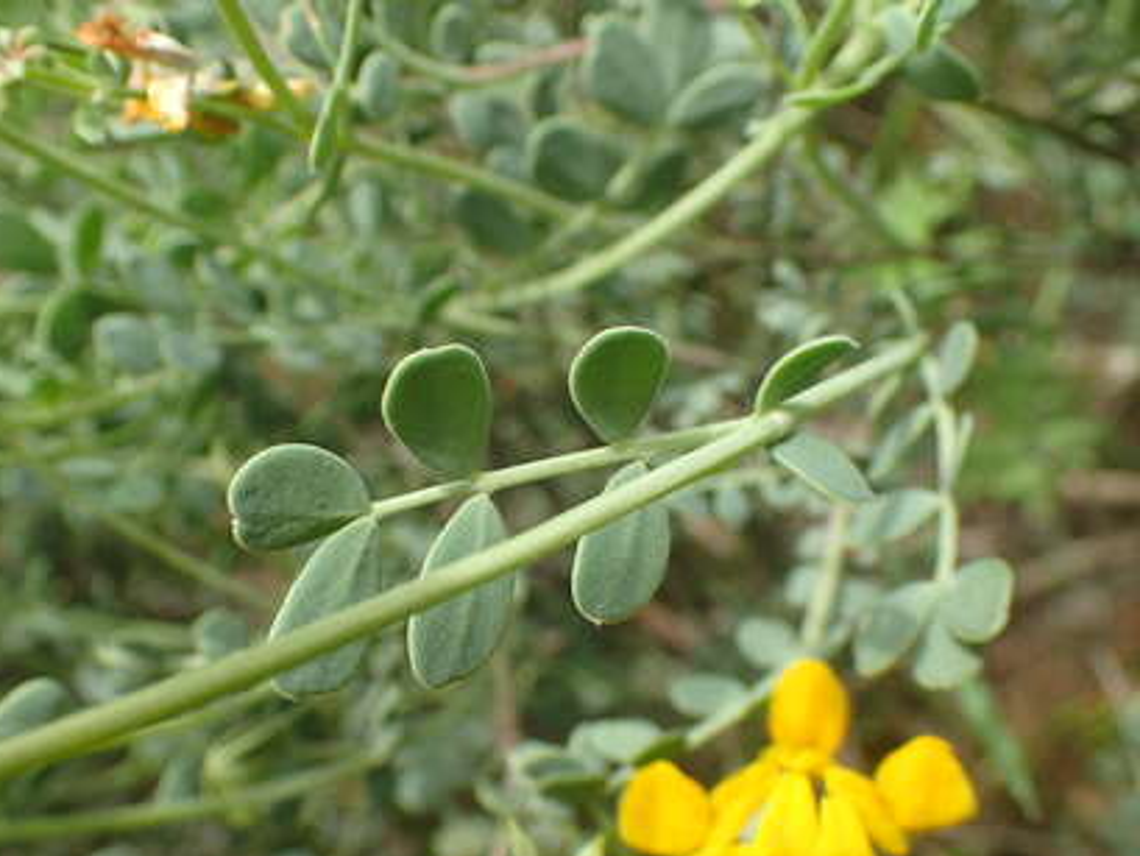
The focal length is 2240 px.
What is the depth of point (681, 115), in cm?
19.0
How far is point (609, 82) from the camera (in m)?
0.187
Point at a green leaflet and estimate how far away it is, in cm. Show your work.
Location: (466, 614)
Endpoints: (444, 684), (483, 497)
Size in the image = sqrt((483 - 444)^2 + (684 - 497)^2) = 191 px
Physical size ≈ 1.2 cm
Depth = focal length * physical size / size in the image = 2240 * 1.2 / 191 = 14.1 cm
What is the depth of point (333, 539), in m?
0.144
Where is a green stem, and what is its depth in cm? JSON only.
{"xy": [355, 617], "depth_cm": 13.1}
